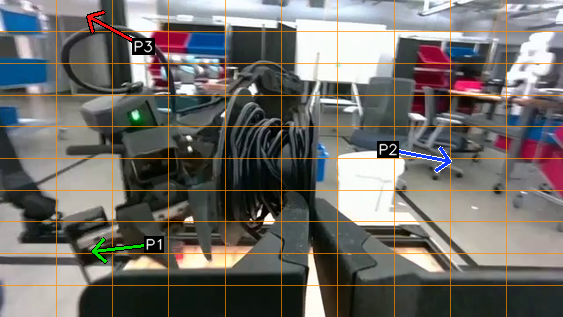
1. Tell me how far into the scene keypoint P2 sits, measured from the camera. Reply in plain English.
I'd say 12.7 feet.
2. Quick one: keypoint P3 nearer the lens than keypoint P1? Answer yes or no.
no
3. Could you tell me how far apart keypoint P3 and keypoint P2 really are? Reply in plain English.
Looks like 21.1 feet.
